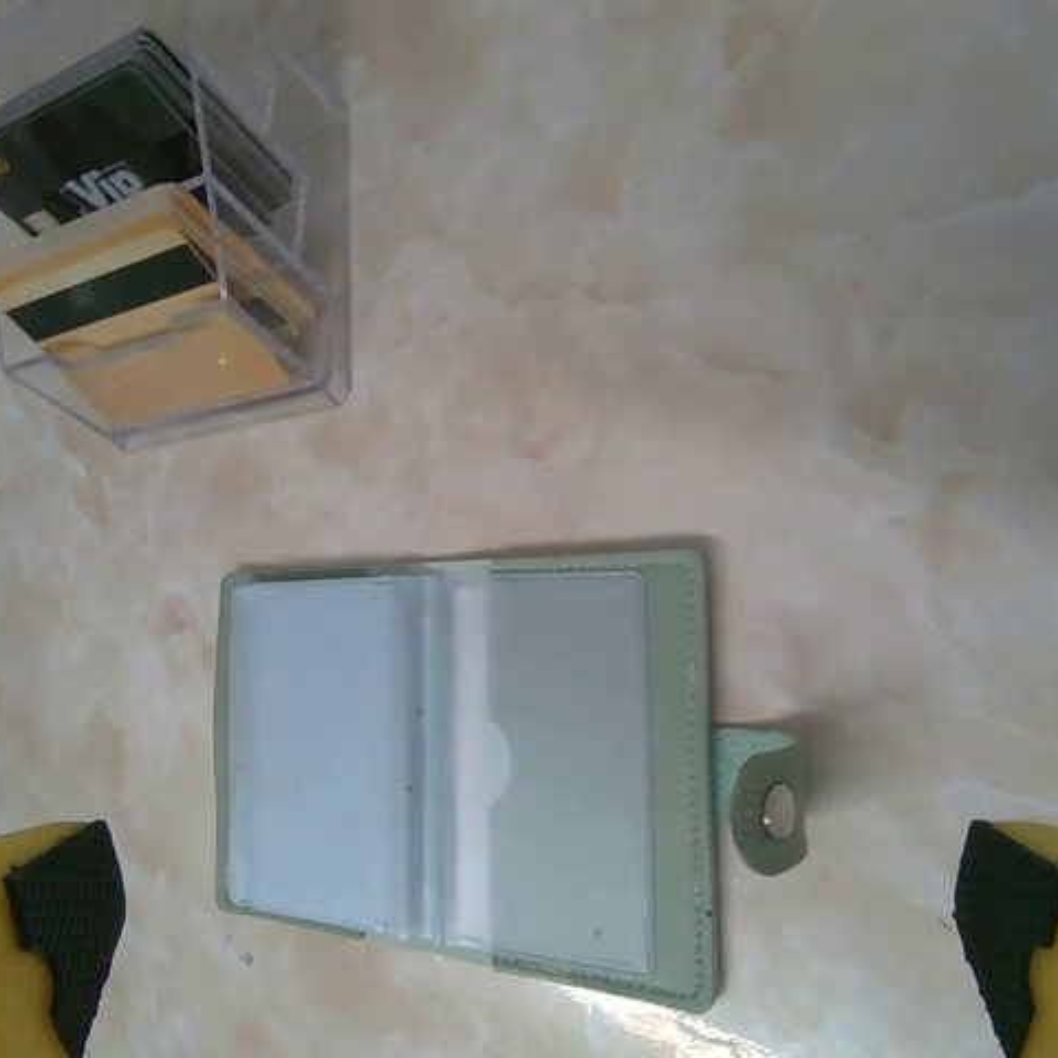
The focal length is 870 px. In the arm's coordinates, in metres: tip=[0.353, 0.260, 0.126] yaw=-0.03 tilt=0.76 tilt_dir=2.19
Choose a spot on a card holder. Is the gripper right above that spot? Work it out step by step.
Card holder: at (468, 761)
Spot straight below the gripper: (773, 765)
Gap right in the image ≈ -0.083 m
Gap up in the image ≈ -0.005 m
Image right, in the arm's axes = (cos(yaw), sin(yaw)) = (cos(-0.03), sin(-0.03)) = (1.000, -0.030)
Image up, in the arm's axes = (-sin(yaw), cos(yaw)) = (0.030, 1.000)
Move = gap right · image right + gap up · image up = -0.083 · (1.000, -0.030) + (-0.005) · (0.030, 1.000) = (-0.083, -0.003) m
Target = tip + move = (0.353, 0.260) + (-0.083, -0.003) = (0.270, 0.257) m
Distance to move = √((-0.083)² + (-0.003)²) = 0.083 m
Lined up (within 0.02 m)? 0.083 ≥ 0.02, so no
